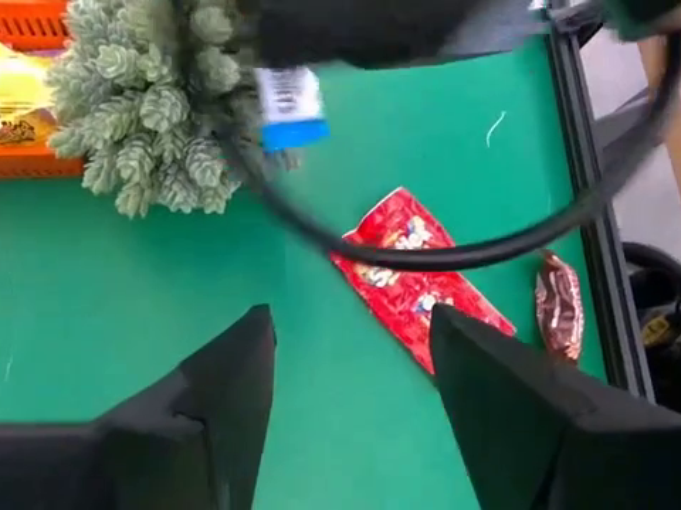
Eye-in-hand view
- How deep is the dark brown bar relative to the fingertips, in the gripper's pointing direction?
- approx. 20.2 centimetres
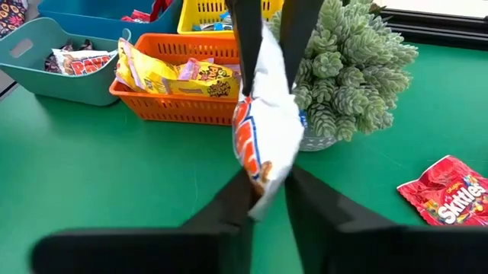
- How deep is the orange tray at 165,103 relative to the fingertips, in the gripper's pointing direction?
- approx. 16.3 centimetres
